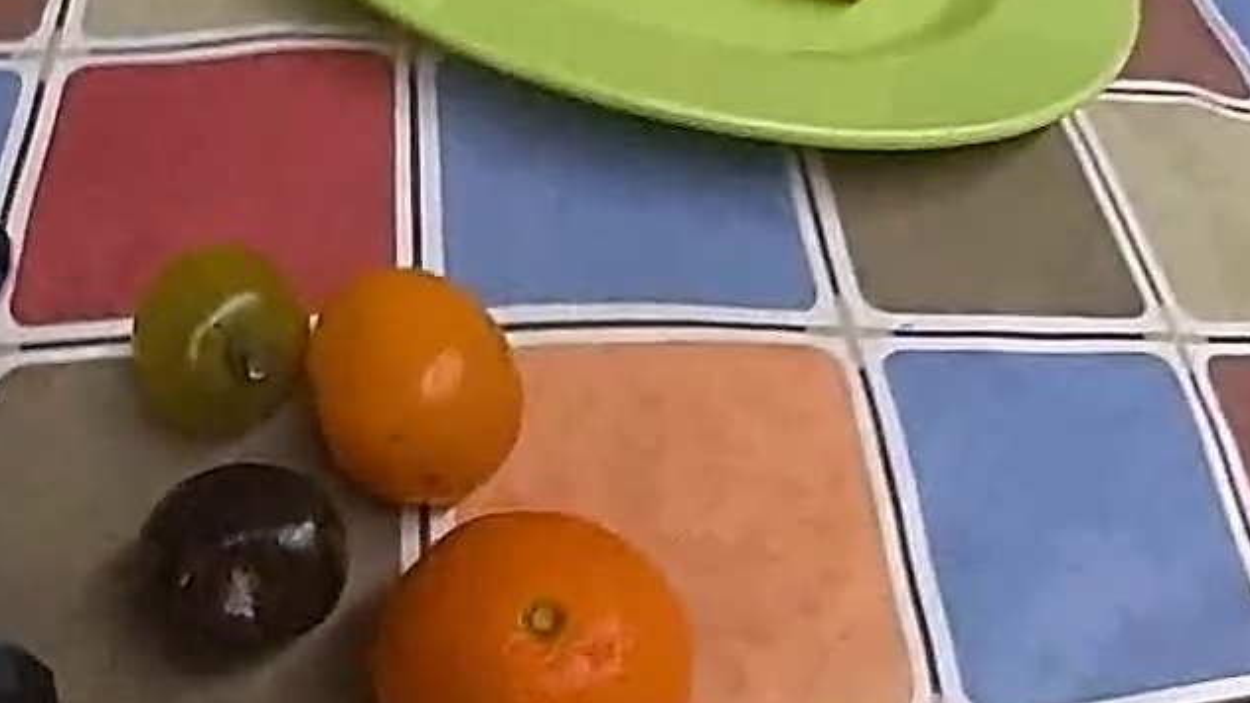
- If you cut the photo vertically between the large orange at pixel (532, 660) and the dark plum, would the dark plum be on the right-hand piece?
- no
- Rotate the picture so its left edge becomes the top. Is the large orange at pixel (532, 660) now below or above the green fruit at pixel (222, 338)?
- below
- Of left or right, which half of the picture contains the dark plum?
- left
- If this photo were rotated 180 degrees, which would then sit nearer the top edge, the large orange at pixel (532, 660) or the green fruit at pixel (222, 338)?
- the large orange
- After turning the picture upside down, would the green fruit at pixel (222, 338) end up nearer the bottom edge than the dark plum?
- yes
